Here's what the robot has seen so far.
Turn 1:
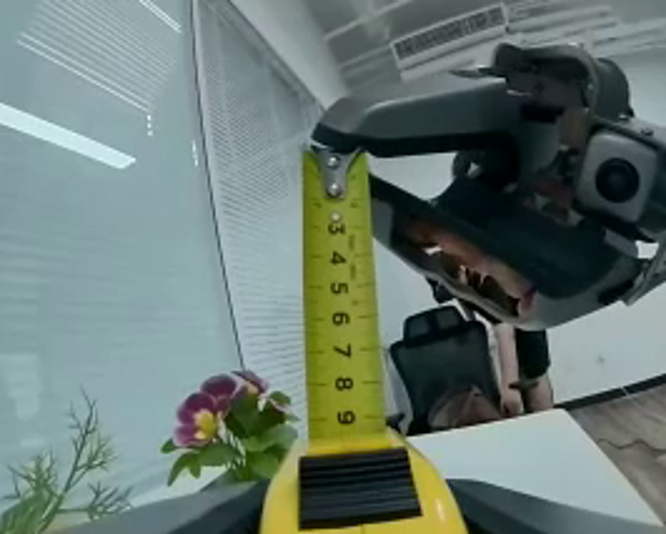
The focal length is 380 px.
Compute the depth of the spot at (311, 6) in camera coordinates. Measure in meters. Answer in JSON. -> {"estimate_m": 2.57}
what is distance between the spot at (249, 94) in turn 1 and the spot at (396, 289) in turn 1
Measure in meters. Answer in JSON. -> {"estimate_m": 1.73}
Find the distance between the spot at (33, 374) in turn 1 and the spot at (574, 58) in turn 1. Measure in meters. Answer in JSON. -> {"estimate_m": 0.62}
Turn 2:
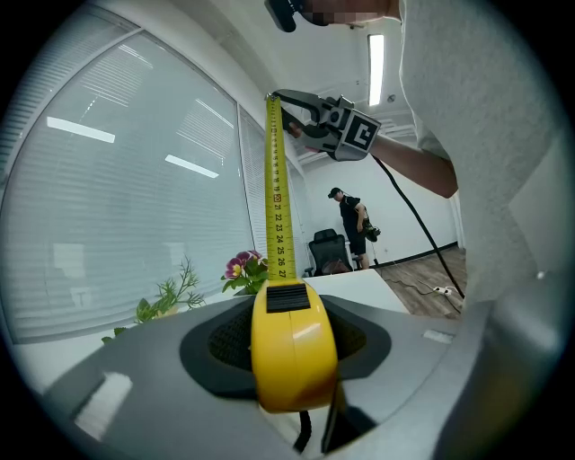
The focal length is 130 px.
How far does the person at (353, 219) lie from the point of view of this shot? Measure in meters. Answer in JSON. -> {"estimate_m": 2.03}
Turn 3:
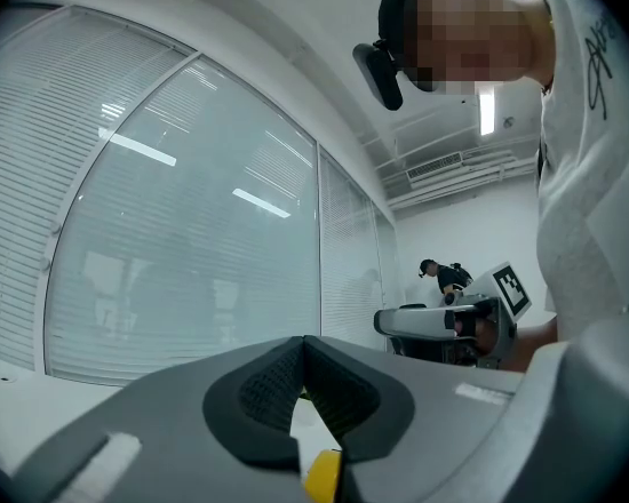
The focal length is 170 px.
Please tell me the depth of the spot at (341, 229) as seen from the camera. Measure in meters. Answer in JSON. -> {"estimate_m": 1.29}
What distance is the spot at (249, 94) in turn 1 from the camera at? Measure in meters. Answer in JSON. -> {"estimate_m": 1.32}
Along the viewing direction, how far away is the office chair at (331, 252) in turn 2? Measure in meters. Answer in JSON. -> {"estimate_m": 1.75}
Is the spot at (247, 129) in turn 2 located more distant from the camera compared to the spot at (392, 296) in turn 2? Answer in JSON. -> {"estimate": true}
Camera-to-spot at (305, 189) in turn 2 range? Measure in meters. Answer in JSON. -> {"estimate_m": 2.83}
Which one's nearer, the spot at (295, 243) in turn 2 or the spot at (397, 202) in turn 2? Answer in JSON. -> {"estimate": "spot at (295, 243) in turn 2"}
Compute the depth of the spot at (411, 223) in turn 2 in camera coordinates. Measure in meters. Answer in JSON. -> {"estimate_m": 2.29}
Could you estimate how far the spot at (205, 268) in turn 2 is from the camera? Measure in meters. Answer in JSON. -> {"estimate_m": 0.51}
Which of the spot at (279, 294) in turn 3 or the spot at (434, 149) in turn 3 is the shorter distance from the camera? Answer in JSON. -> {"estimate": "spot at (279, 294) in turn 3"}
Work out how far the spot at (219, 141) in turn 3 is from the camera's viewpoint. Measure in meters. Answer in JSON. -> {"estimate_m": 0.62}
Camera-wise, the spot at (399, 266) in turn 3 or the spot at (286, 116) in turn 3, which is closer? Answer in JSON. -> {"estimate": "spot at (286, 116) in turn 3"}
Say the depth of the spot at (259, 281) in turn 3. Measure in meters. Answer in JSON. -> {"estimate_m": 0.67}
